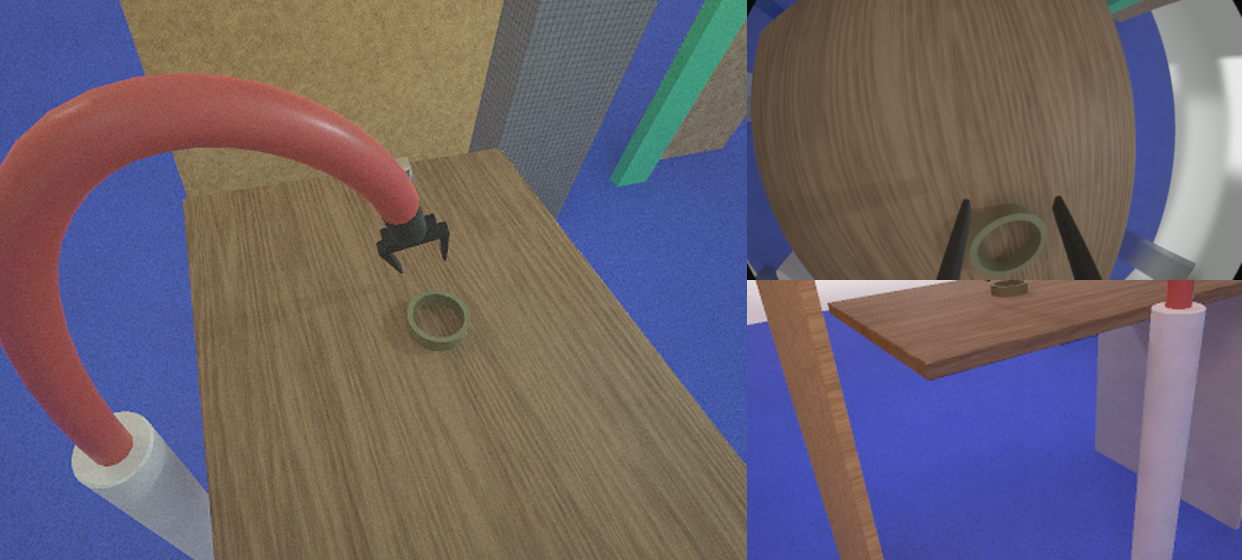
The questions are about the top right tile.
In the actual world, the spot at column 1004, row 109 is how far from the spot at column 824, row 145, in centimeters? 19.4 cm.
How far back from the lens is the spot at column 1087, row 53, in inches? 7.8 in.
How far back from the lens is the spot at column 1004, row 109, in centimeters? 16.9 cm.
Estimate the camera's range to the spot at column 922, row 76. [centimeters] 14.1 cm.
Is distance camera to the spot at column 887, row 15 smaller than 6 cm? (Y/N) N.
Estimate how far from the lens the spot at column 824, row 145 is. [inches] 4.5 in.
